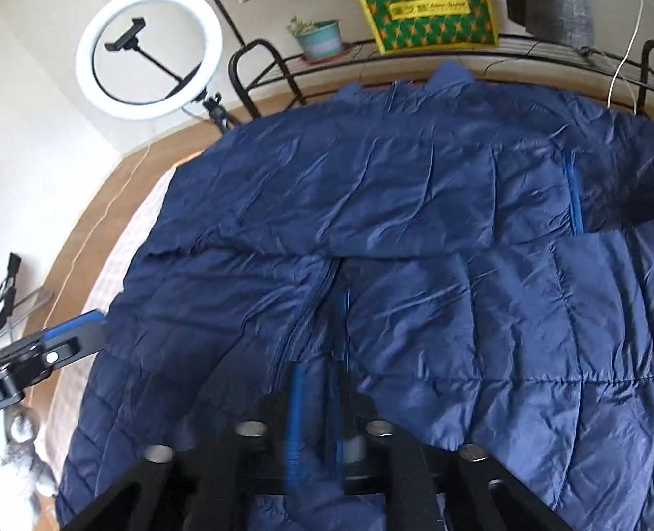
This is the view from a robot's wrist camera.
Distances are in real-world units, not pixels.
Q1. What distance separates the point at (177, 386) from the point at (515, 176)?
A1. 30 centimetres.

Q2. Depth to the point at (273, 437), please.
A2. 7 centimetres.

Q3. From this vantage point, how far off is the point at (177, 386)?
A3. 20 centimetres.

